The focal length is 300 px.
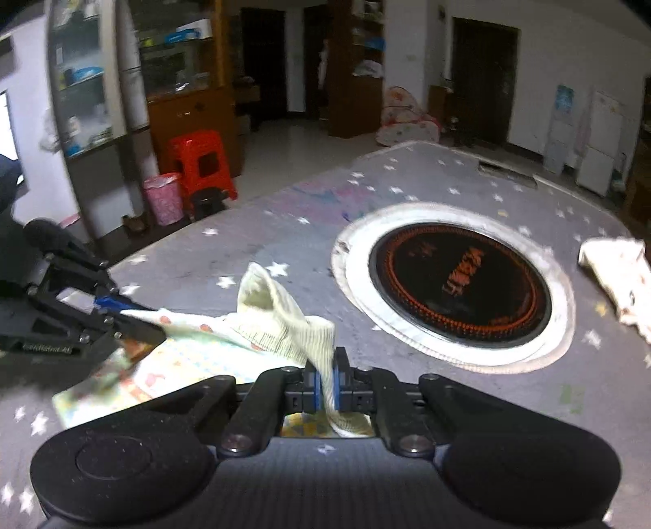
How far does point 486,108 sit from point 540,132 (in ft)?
2.990

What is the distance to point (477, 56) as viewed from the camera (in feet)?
10.152

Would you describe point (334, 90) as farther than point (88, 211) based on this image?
Yes

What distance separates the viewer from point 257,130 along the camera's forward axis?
13.027ft

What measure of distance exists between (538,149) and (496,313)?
469.9cm

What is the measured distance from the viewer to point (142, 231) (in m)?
1.595

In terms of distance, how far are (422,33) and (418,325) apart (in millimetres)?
4233

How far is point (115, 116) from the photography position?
3.678ft

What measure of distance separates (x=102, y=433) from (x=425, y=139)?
350.3 centimetres

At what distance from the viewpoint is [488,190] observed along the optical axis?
540mm

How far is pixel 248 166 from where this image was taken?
2.680m

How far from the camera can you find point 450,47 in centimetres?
322.5

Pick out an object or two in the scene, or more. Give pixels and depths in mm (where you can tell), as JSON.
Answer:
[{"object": "ribbed band", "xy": [284, 320]}, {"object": "crumpled white garment", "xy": [618, 272]}, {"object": "red stool", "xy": [201, 163], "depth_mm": 1739}, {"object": "cloth", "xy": [183, 349], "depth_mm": 209}]

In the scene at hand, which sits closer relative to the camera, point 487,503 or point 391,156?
point 487,503

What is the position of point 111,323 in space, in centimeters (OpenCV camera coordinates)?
(-14.9, 2.9, 17.1)

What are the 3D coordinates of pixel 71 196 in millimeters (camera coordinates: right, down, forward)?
(-1481, -496, 1246)

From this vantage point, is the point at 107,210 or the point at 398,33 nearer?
the point at 107,210

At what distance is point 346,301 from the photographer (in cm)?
29.5
